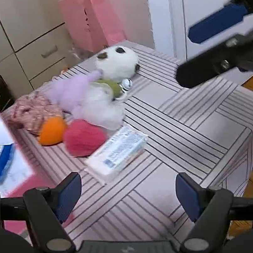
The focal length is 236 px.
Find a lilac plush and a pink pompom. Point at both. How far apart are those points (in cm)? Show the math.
Lilac plush: pixel (73, 90), depth ≈ 39.5 cm
Pink pompom: pixel (84, 137), depth ≈ 31.9 cm
Offset across the image ≈ 8.3 cm
Depth offset = 39.5 − 31.9 = 7.6 cm
Straight-line distance = √(offset across the image² + depth offset²) = √(8.3² + 7.6²) = 11.3 cm
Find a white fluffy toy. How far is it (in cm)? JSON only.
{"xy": [102, 106], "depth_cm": 33.2}
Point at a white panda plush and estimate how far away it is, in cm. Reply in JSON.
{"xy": [118, 60], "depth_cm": 40.8}
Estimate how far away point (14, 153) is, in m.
0.359
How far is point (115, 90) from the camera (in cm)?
39.5
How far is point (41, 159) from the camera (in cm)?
34.7
